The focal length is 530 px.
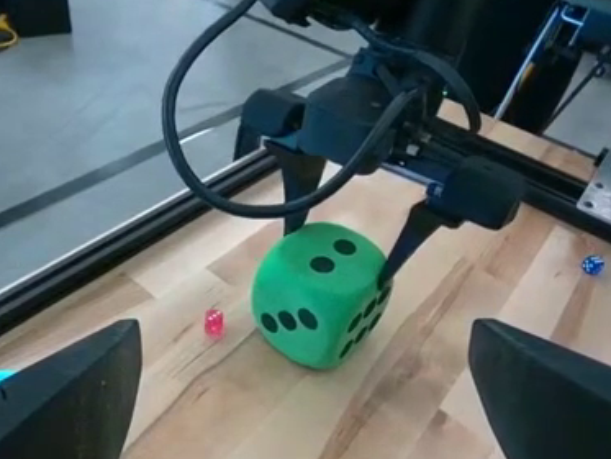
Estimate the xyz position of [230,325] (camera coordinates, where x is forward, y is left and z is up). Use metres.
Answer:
(0.415, 0.060, -0.076)

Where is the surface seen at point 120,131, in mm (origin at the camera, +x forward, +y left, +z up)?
(2202, 786, 412)

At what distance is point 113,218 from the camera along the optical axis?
176.9 centimetres

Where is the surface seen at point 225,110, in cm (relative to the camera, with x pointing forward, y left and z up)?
(250.3, 38.4, 55.9)

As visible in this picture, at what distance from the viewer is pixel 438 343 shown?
0.438 m

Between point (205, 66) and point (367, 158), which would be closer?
point (367, 158)

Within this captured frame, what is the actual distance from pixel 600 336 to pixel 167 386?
0.370m

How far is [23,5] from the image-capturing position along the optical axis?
2.747 metres

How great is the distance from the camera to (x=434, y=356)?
427 millimetres

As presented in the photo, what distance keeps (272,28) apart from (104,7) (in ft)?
3.509

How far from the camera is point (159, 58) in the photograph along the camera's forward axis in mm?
2833

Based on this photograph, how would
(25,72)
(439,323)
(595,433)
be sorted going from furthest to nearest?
(25,72), (439,323), (595,433)

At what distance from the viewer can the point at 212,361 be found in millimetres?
385

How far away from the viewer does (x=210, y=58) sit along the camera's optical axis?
2.944 m

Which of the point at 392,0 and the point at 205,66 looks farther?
the point at 205,66

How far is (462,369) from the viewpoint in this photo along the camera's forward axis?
421mm

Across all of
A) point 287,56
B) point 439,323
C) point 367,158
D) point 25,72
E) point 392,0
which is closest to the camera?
point 367,158

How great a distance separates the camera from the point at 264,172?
579 mm

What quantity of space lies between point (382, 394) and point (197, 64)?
9.009 feet

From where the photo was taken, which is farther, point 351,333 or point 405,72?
point 351,333

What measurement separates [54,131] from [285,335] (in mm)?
2087

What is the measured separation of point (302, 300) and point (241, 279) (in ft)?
0.374

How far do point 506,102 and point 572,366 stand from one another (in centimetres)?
102.1
